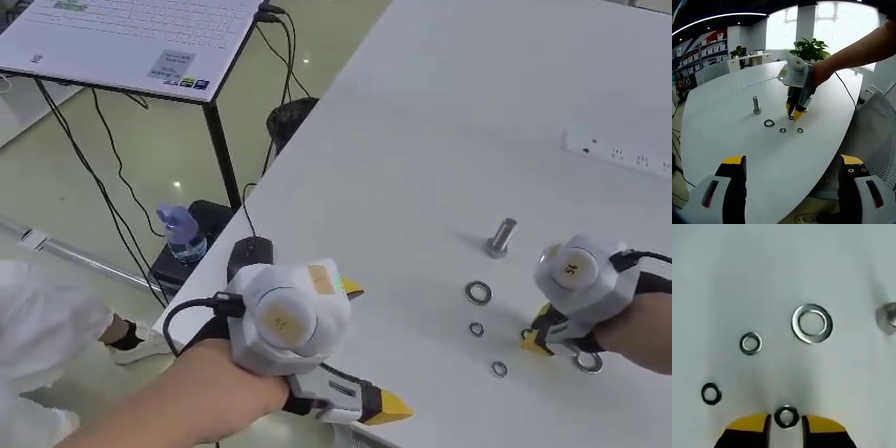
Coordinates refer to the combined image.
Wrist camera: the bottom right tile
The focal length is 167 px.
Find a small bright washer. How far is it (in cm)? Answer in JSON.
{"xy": [751, 343], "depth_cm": 13.7}
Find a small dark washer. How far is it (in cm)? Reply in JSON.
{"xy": [786, 416], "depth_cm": 12.2}
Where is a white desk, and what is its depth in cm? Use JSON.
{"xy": [680, 293], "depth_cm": 15.2}
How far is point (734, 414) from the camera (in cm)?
12.3
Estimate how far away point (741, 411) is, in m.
0.124
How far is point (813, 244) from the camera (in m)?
0.165
